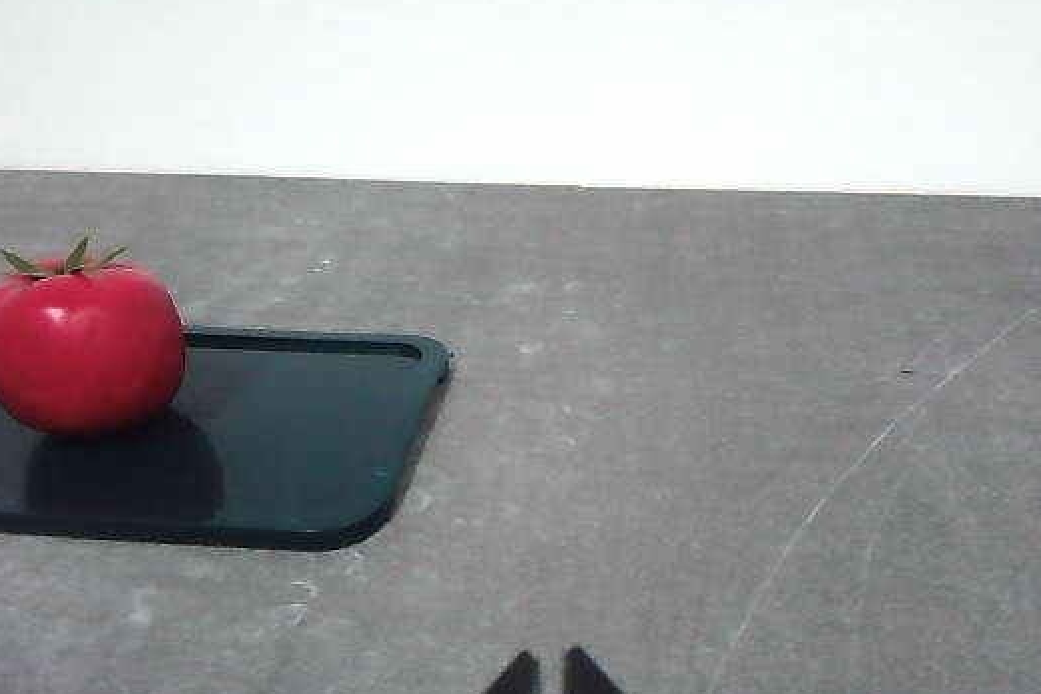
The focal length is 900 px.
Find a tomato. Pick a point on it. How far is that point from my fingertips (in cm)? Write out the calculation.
Where the fingertips would meet: at (553, 679), depth ≈ 12.3 cm
Tomato: at (74, 344), depth ≈ 34.2 cm
Forward = object depth - fingertip depth = 34.2 - 12.3 = 21.9 cm
Right of the fingertips ≈ -17.9 cm
Down from the fingertips ≈ -7.5 cm
Total distance = √(forward² + right² + down²) = √(21.9² + (-17.9)² + (-7.5)²) = 29.3 cm
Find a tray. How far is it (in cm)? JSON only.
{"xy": [272, 445], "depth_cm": 37.8}
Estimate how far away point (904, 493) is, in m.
0.358
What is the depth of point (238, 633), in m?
0.293
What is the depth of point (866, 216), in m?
0.634
